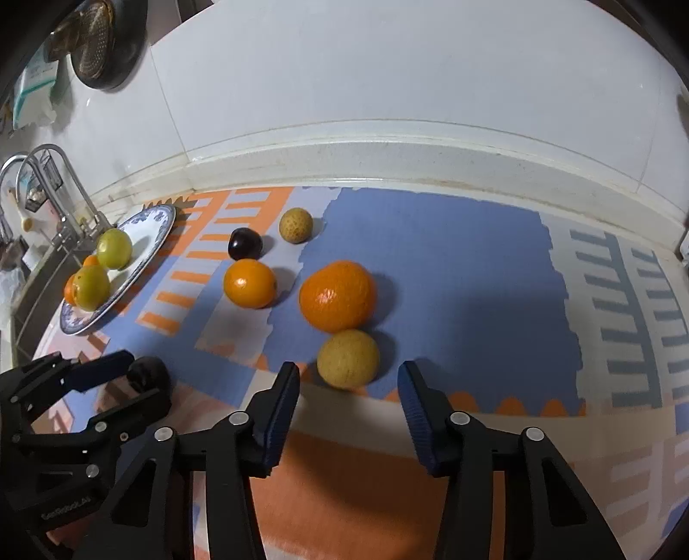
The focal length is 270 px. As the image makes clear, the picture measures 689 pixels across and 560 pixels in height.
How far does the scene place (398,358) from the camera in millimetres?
134

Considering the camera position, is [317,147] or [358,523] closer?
[358,523]

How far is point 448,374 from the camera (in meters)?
0.124

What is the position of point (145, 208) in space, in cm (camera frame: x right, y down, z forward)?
(-33.4, -14.5, 32.5)

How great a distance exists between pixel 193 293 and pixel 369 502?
186 mm

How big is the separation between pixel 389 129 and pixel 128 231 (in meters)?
0.377

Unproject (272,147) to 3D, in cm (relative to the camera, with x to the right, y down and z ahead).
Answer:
(-8.5, -16.5, 25.4)

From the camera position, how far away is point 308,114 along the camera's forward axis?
0.741 ft

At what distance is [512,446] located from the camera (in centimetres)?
6.2

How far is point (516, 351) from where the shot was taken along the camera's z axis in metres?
0.124

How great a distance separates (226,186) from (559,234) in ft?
1.240

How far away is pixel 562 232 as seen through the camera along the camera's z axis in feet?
0.570

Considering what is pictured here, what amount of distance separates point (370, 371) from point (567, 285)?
157 millimetres

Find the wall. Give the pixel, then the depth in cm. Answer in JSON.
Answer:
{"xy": [388, 86], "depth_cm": 18.6}

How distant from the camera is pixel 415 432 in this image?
3.41 inches

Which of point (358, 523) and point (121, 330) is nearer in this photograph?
point (358, 523)

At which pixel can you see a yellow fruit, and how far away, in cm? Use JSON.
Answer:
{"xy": [348, 358], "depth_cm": 11.2}

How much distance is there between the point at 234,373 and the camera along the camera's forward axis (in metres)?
0.138

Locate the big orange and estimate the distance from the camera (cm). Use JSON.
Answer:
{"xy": [337, 295], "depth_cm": 12.3}
